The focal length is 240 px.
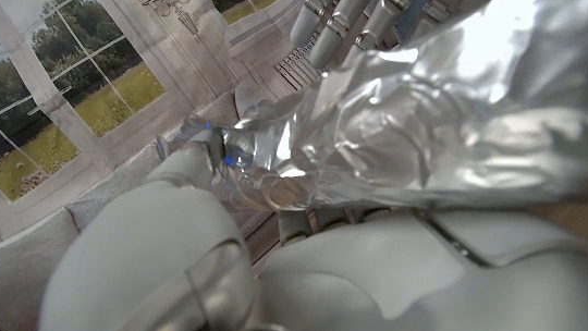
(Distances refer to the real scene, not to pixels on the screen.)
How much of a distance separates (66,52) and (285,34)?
44.9cm

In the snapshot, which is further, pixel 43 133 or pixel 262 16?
pixel 262 16

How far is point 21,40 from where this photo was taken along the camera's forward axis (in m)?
0.47

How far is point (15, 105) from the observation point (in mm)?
442

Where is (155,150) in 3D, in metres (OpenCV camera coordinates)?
(-0.288, -0.028, 0.500)

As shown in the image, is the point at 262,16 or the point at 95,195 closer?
the point at 95,195

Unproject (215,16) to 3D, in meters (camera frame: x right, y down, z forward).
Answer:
(-0.177, -0.305, 0.540)

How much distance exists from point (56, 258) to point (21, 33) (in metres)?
0.41

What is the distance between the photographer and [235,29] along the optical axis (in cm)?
55.4

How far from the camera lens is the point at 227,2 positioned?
55.4 centimetres

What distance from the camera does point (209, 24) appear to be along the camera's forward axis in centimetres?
53.4

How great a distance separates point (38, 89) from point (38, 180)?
6.15 inches

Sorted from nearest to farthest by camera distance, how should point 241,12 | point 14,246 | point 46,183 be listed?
point 14,246
point 46,183
point 241,12

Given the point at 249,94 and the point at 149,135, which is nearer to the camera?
the point at 149,135

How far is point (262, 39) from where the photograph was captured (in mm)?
576

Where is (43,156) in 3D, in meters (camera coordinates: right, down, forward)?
(-0.475, -0.016, 0.455)

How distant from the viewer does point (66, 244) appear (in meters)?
0.43

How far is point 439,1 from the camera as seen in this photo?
145 millimetres

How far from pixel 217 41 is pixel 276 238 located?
1.358 ft

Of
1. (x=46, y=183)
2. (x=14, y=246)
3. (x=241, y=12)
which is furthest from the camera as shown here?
(x=241, y=12)

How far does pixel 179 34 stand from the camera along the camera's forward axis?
1.688ft

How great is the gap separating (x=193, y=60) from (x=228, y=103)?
10.8 centimetres

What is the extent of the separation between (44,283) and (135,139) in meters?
0.27
